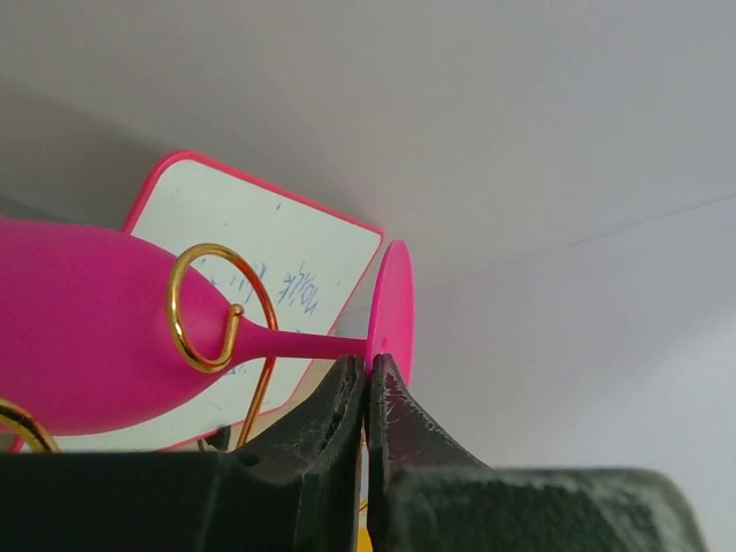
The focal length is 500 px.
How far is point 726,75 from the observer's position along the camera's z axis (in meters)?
0.488

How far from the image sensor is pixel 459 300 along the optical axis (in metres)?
1.015

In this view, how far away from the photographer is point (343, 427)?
0.089m

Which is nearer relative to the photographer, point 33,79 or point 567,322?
point 33,79

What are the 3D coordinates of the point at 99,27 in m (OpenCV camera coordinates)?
(-0.175, -0.162, 0.331)

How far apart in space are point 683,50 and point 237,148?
1.392ft

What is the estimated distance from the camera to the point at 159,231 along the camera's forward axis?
34.8 centimetres

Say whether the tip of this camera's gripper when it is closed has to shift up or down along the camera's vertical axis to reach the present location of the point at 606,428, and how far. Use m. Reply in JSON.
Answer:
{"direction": "down", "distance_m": 0.247}

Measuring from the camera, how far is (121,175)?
0.481 metres

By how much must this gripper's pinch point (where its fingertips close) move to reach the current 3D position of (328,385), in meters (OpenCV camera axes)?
(-0.009, -0.002, -0.036)

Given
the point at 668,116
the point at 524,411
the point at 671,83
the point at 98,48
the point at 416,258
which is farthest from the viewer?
the point at 524,411

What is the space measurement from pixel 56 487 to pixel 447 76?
17.43 inches

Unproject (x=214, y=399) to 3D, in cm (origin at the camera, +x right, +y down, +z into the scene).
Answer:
(-16.7, 13.5, 54.7)

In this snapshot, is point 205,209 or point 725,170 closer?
point 205,209

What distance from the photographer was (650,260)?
891 millimetres

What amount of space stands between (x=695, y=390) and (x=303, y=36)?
85.1cm

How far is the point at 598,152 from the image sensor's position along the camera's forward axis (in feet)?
1.965

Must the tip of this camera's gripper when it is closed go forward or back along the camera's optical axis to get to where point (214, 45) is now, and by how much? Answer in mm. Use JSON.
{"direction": "forward", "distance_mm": 210}

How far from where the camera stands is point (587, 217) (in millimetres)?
813

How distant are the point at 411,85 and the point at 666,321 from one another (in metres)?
0.706

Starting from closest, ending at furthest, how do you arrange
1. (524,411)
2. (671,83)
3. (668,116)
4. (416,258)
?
(671,83) → (668,116) → (416,258) → (524,411)

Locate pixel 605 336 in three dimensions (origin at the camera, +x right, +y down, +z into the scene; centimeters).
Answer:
(44.2, 11.3, 89.2)

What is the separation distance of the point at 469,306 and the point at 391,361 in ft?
2.947

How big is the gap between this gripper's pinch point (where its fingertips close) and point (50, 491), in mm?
118

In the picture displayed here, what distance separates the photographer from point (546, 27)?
386 mm

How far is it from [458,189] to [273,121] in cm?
27.2
